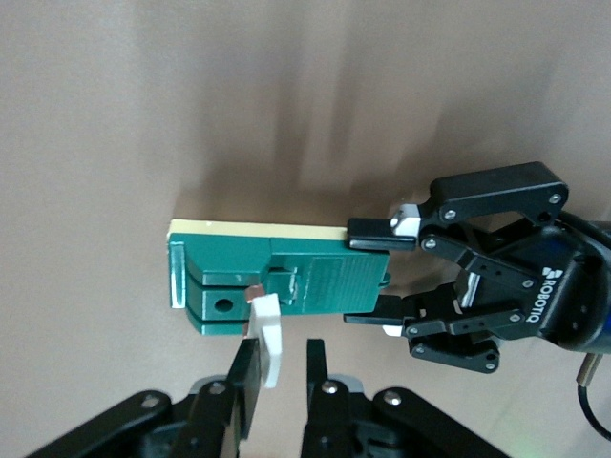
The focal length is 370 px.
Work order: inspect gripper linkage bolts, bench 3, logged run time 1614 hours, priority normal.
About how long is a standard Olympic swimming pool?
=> 50 metres
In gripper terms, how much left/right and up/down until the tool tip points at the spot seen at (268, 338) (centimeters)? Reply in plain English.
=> Shift it 0.5 cm left and 1.6 cm up.
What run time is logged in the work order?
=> The logged run time is 1614 hours.
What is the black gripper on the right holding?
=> A green boxy object with a pale yellow side
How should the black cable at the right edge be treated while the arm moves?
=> Avoid snagging or pulling it
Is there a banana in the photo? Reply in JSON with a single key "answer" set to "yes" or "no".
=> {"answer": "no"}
